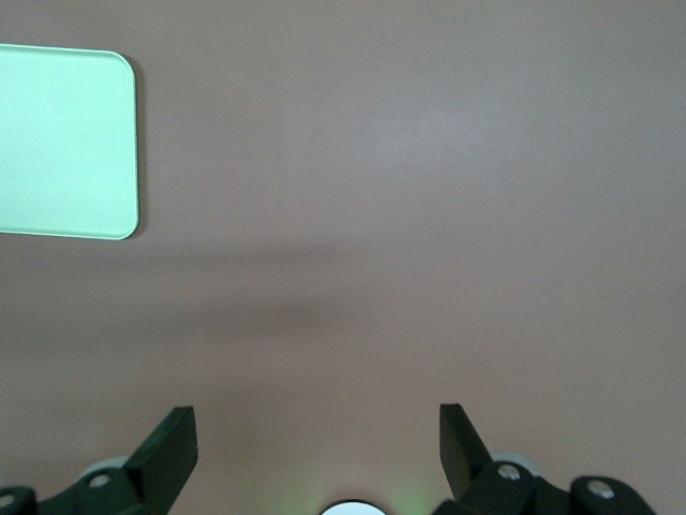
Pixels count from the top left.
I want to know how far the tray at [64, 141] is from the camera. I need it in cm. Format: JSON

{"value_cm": 60.3}

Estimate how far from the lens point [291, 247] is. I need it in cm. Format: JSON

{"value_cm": 62.6}

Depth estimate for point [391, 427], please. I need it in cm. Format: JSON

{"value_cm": 67.5}

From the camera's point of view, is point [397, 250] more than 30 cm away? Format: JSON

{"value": true}

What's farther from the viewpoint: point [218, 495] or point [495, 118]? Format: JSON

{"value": "point [218, 495]"}

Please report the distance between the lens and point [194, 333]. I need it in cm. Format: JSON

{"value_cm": 65.7}

